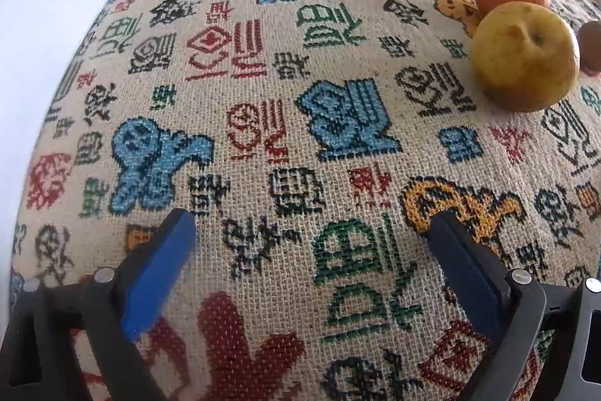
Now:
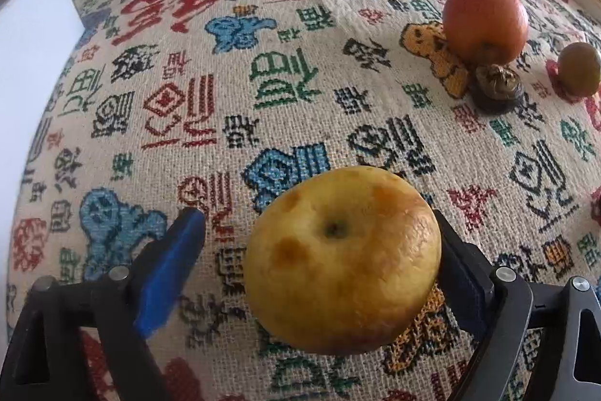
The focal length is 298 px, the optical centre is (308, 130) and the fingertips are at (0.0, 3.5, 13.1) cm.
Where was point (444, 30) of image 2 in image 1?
out of view
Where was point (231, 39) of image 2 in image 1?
out of view
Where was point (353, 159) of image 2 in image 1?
[402, 93]
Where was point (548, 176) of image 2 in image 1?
[573, 130]
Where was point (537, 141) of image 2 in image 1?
[561, 100]
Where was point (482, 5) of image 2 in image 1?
out of view
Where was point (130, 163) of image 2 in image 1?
[173, 93]
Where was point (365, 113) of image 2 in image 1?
[409, 57]
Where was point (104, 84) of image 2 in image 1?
[142, 29]
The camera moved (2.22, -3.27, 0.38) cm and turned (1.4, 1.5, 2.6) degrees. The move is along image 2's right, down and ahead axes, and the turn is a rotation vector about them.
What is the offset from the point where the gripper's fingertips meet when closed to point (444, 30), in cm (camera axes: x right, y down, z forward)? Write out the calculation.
In image 1: out of view, so can't triangulate
Estimated depth ≈ 19.2 cm
Right of the camera ≈ 9.9 cm
Down from the camera ≈ -7.3 cm
Offset = (right, down, depth) - fingertips = (9.9, -7.3, 19.2) - (0.0, 3.5, 13.1) = (9.9, -10.8, 6.1) cm
Between the fingers? no
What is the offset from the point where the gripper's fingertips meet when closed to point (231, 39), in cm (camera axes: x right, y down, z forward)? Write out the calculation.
In image 1: out of view, so can't triangulate
Estimated depth ≈ 22.1 cm
Right of the camera ≈ -6.1 cm
Down from the camera ≈ -7.2 cm
Offset = (right, down, depth) - fingertips = (-6.1, -7.2, 22.1) - (0.0, 3.5, 13.1) = (-6.1, -10.7, 9.0) cm
Between the fingers? no
